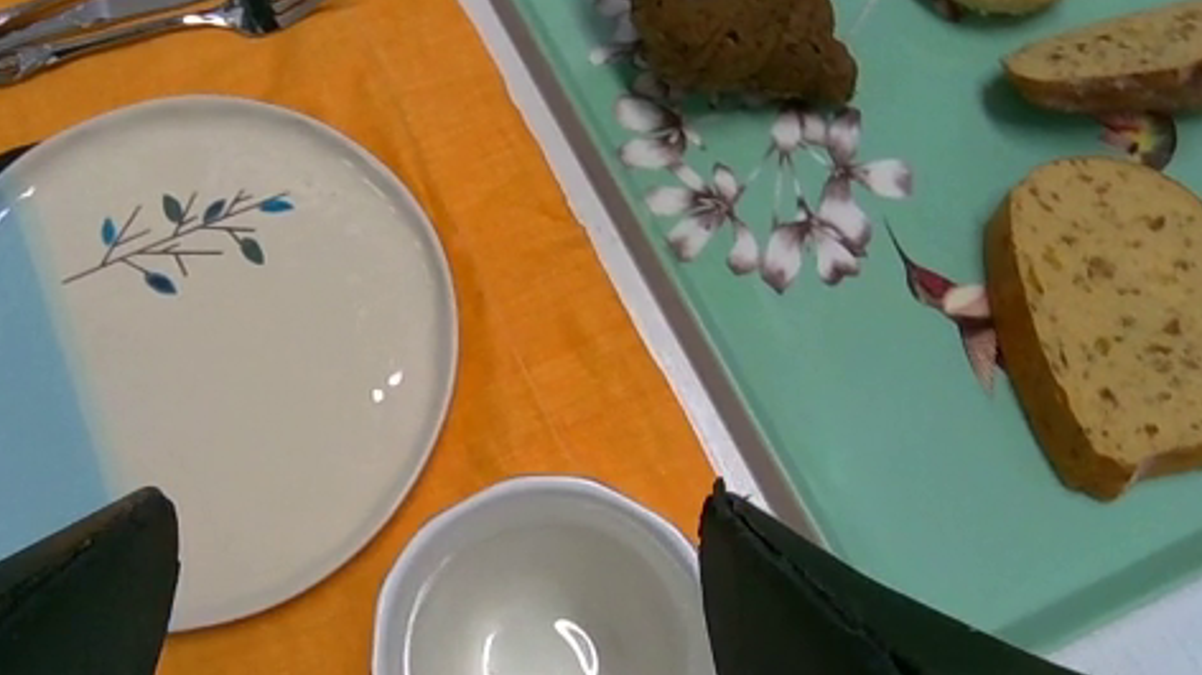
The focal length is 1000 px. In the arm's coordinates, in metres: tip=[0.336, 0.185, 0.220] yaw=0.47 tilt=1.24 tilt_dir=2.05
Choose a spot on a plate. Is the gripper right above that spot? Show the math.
Plate: pixel (192, 301)
Spot straight below the gripper: (474, 650)
Offset right in the picture ≈ -0.109 m
Offset up in the picture ≈ 0.130 m
Picture right, in the arm's axes = (cos(yaw), sin(yaw)) = (cos(0.47), sin(0.47)) = (0.892, 0.453)
Picture up, in the arm's axes = (-sin(yaw), cos(yaw)) = (-0.453, 0.892)
Move = offset right × picture right + offset up × picture up = -0.109 × (0.892, 0.453) + 0.130 × (-0.453, 0.892) = (-0.156, 0.067) m
Target = tip + move = (0.336, 0.185) + (-0.156, 0.067) = (0.180, 0.252) m
Length of the move = √((-0.156)² + 0.067²) = 0.170 m
Lined up (within 0.02 m)? 0.170 ≥ 0.02, so no
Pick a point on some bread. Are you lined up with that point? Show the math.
Bread: pixel (1144, 365)
Spot straight below the gripper: (474, 650)
Offset right in the picture ≈ 0.226 m
Offset up in the picture ≈ 0.092 m
Picture right, in the arm's axes = (cos(yaw), sin(yaw)) = (cos(0.47), sin(0.47)) = (0.892, 0.453)
Picture up, in the arm's axes = (-sin(yaw), cos(yaw)) = (-0.453, 0.892)
Move = offset right × picture right + offset up × picture up = 0.226 × (0.892, 0.453) + 0.092 × (-0.453, 0.892) = (0.160, 0.184) m
Target = tip + move = (0.336, 0.185) + (0.160, 0.184) = (0.496, 0.369) m
Length of the move = √(0.160² + 0.184²) = 0.244 m
Lined up (within 0.02 m)? 0.244 ≥ 0.02, so no
